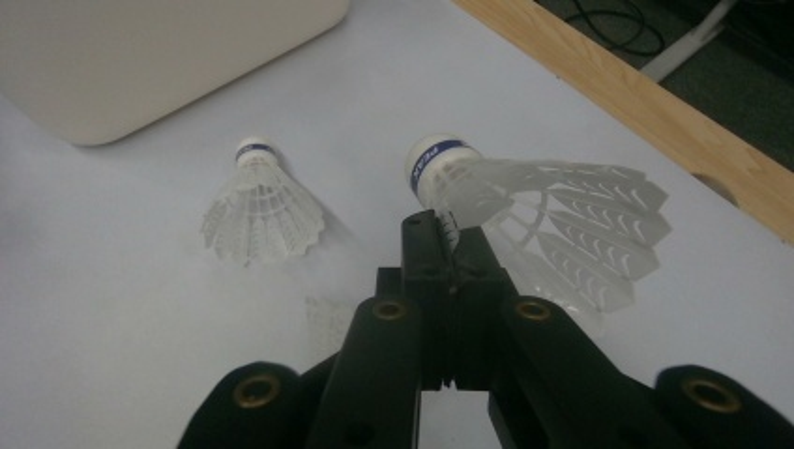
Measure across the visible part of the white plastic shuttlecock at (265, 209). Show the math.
True size ≈ 6.1 cm
Opposite edges: (223, 188), (316, 235)
Size in the image = √((316 - 223)² + (235 - 188)²) = 104 px
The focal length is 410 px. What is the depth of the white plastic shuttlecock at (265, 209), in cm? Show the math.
Depth = focal length · true size / size in the image = 410 · 6.1 / 104 = 24.0 cm
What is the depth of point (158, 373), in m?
0.213
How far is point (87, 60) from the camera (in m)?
0.215
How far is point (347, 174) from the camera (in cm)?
28.1
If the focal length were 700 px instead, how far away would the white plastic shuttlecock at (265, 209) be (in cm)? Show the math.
Depth = focal length · true size / size in the image = 700 · 6.1 / 104 = 41.1 cm
